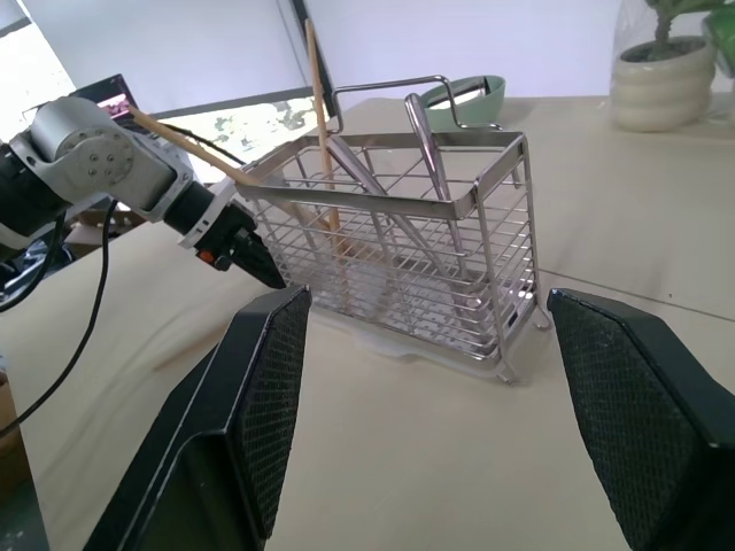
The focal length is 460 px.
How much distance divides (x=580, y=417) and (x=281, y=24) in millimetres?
1343

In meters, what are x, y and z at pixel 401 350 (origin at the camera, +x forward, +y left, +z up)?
(0.343, -0.030, -0.057)

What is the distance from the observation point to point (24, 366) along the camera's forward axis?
1.605 ft

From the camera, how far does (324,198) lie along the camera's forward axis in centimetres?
27.4

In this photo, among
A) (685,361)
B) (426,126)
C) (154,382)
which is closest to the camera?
(685,361)

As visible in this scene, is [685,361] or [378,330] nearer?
[685,361]

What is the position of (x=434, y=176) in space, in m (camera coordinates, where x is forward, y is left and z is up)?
(0.303, -0.049, 0.066)

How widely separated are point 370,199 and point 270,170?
0.439 feet

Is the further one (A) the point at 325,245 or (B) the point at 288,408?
(A) the point at 325,245

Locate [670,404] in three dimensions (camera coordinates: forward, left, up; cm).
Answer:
(6.1, -4.2, -1.8)

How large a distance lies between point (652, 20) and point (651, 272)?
32.7cm

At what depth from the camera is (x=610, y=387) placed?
76mm

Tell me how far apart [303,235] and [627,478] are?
308mm

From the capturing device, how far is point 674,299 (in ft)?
0.998

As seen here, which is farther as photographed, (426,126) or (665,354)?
(426,126)

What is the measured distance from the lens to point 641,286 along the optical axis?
12.72 inches

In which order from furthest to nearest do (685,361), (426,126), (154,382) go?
(154,382) → (426,126) → (685,361)

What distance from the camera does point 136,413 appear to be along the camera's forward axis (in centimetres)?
37.9

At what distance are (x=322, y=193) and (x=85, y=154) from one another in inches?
7.19

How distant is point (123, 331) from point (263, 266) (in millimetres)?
192

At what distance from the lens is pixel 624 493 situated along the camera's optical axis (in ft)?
0.236

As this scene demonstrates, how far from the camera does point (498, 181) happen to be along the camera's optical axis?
0.793ft

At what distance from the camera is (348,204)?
0.857 feet
